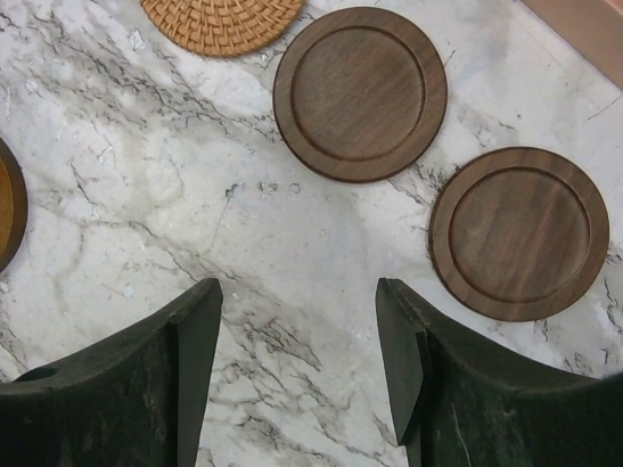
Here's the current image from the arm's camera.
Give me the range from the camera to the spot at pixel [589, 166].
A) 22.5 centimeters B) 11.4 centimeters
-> A
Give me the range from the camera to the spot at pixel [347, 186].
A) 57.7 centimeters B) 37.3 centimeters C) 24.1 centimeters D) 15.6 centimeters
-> C
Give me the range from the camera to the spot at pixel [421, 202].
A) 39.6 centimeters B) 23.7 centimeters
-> B
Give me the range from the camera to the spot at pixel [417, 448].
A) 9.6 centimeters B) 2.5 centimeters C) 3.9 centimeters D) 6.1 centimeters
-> A
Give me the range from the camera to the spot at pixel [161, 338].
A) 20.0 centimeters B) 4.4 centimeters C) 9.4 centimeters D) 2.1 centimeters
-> C
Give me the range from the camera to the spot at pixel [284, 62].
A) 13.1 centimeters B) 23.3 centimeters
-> B
